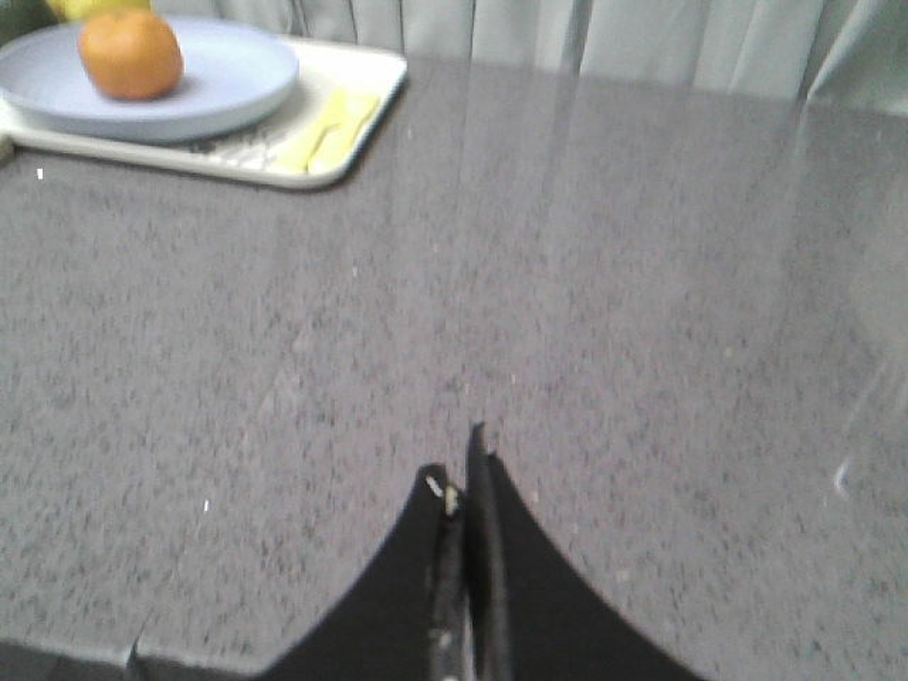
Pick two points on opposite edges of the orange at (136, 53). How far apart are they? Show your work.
Real size ~ 7.1 cm
Opposite edges: (86, 70), (176, 40)
Size in pixels = sqrt((176 - 86)**2 + (70 - 40)**2) = 95 px
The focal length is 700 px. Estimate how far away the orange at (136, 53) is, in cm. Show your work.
Depth = focal length * real size / size in pixels = 700 * 7.1 / 95 = 52.3 cm
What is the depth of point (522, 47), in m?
0.709
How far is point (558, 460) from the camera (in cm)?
30.7
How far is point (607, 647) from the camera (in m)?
0.065
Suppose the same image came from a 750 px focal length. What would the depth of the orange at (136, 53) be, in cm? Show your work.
Depth = focal length * real size / size in pixels = 750 * 7.1 / 95 = 56.1 cm
